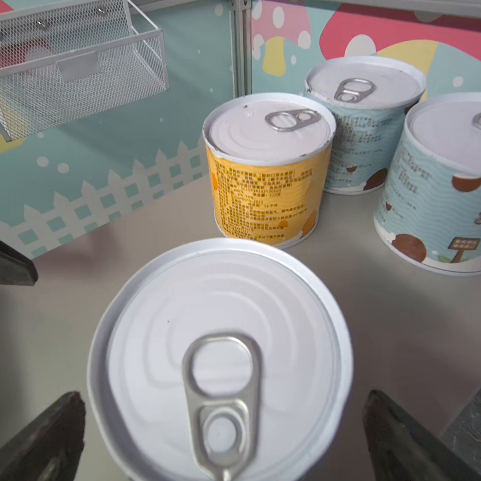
Please say if the yellow can @ column 269, row 133 is on the left or right of the tool. Tell me briefly. Right, as far as I can tell.
Would the hand remain short of the yellow can @ column 269, row 133 following a 0.07 m forward move along its axis? yes
The yellow can @ column 269, row 133 - up or down from the gripper's centerline in the wrist image? Tell me briefly. Up, as the camera sees it.
